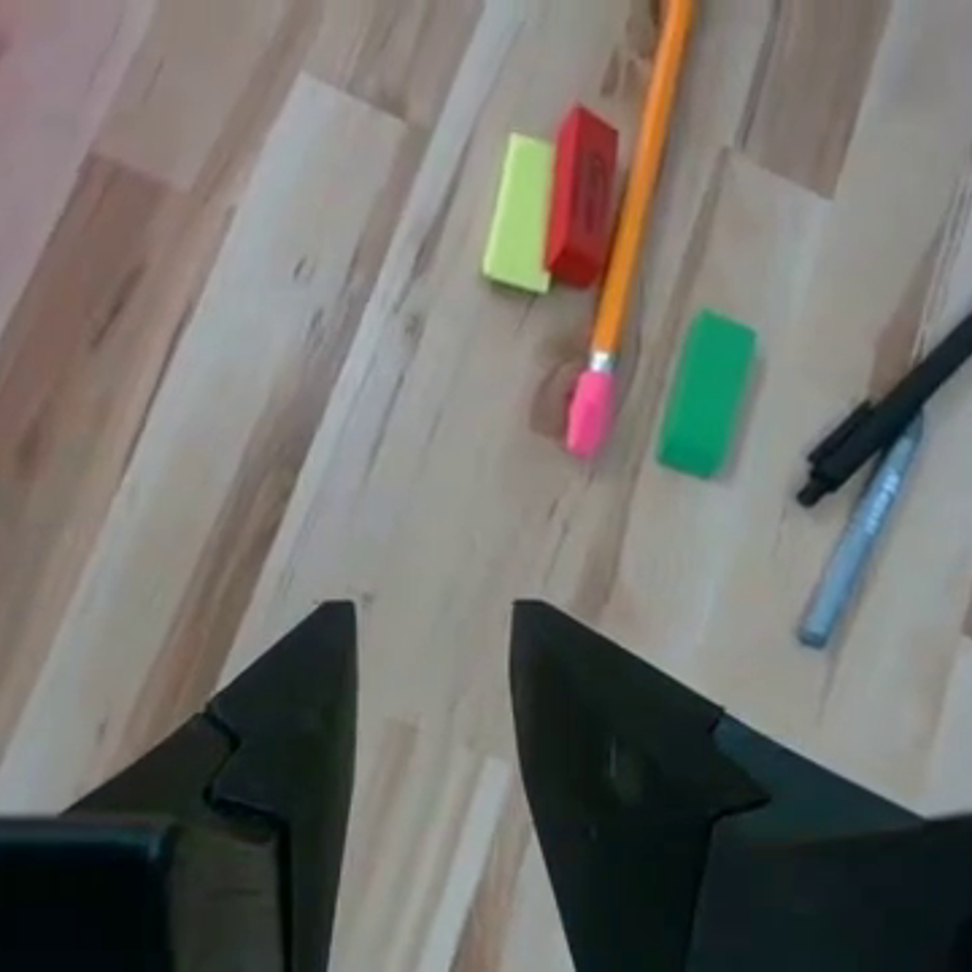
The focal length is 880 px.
Q: Is there more horizontal room between the green eraser @ 706,398 and the left edge of the photo than between it and the right edge?
A: no B: yes
A: B
Q: Treating the picture as a map oriented with south at the top, which is further south: the green eraser @ 706,398 or the yellow eraser @ 519,214?
A: the yellow eraser B: the green eraser
A: A
Q: After a quarter turn counterclockwise, is the yellow eraser @ 519,214 below or above the green eraser @ 706,398?
A: below B: above
A: A
